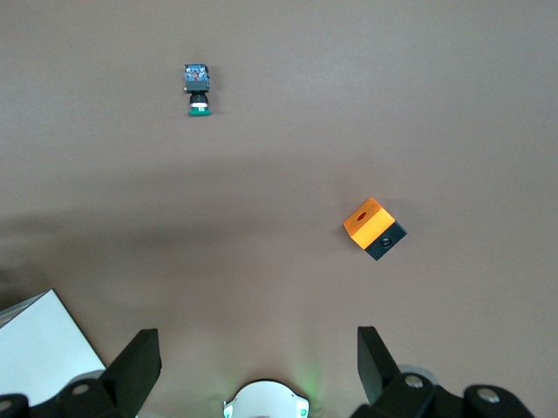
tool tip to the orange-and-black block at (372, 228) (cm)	42.8
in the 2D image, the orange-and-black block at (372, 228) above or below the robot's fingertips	above
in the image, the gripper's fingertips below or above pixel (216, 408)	above
